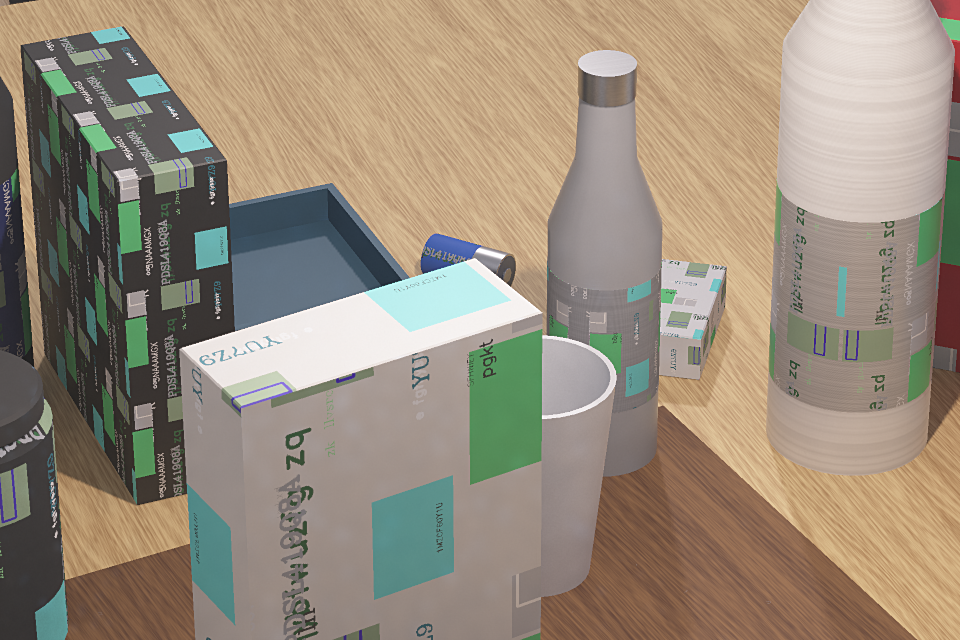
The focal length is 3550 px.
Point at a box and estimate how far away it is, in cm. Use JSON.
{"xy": [124, 244], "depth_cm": 179.4}
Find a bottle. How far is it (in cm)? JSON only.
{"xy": [610, 255], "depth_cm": 182.3}
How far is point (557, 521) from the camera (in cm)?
176.9
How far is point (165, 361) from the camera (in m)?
1.838
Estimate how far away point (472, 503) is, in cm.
163.1
